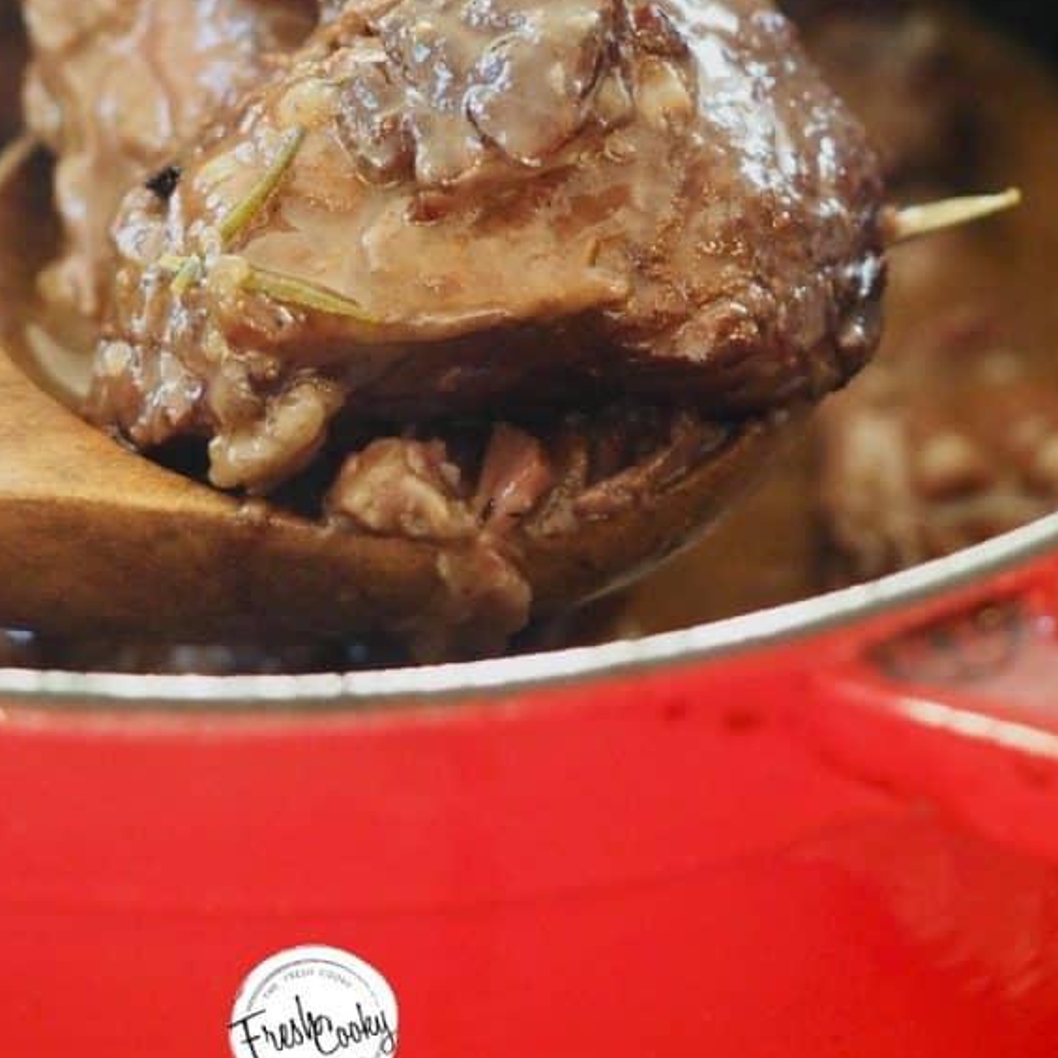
distance from the browned meat piece at (504, 188) to the point at (484, 366) is roughly fifteen millimetres
The z-distance from the camera to the point at (463, 4) is two hundred thirty-seven millimetres.
The point at (484, 366) lies at roughly two hundred forty-three millimetres from the camera.
Of the point at (787, 834) and the point at (236, 532), the lower depth value goes to the point at (787, 834).
